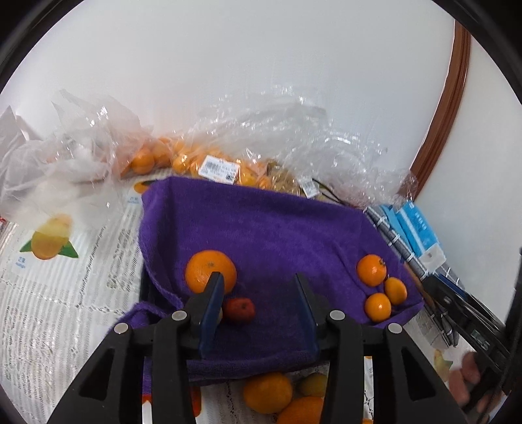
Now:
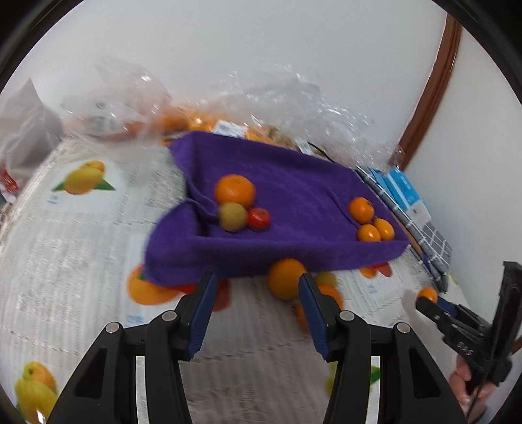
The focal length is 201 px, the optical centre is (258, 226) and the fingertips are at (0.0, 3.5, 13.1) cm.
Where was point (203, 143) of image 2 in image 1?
[181, 193]
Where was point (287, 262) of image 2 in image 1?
[269, 380]
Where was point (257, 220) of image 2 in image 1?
[236, 315]
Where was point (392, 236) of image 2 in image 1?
[404, 298]
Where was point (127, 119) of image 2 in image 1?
[93, 165]
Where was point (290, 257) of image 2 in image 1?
[274, 372]
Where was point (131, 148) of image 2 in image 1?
[101, 198]
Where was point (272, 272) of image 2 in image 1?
[251, 388]
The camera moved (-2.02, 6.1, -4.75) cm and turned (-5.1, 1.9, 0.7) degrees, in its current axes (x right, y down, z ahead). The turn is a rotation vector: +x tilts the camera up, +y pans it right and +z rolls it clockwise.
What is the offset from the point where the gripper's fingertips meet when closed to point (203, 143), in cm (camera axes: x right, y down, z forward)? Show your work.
In image 1: (181, 193)
Lens distortion: too large to triangulate
Estimated depth ≈ 25.8 cm
Right of the camera ≈ -7.6 cm
Down from the camera ≈ -11.5 cm
Offset = (right, down, depth) − fingertips = (-7.6, -11.5, 25.8) − (0.0, 3.5, 13.1) = (-7.6, -15.0, 12.7) cm
Would closing now pinch that exact spot? no
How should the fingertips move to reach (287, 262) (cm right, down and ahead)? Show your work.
In image 1: (269, 380)
Lens distortion: too large to triangulate
Estimated depth ≈ 15.5 cm
Right of the camera = (x − centre x) × depth ÷ focal length = (287 − 258) × 15.5 ÷ 201 = 2.2 cm
Down from the camera = (y − centre y) × depth ÷ focal length = (262 − 226) × 15.5 ÷ 201 = 2.8 cm
Offset = (right, down, depth) − fingertips = (2.2, 2.8, 15.5) − (0.0, 3.5, 13.1) = (2.2, -0.7, 2.4) cm
Would closing now pinch that exact spot? no
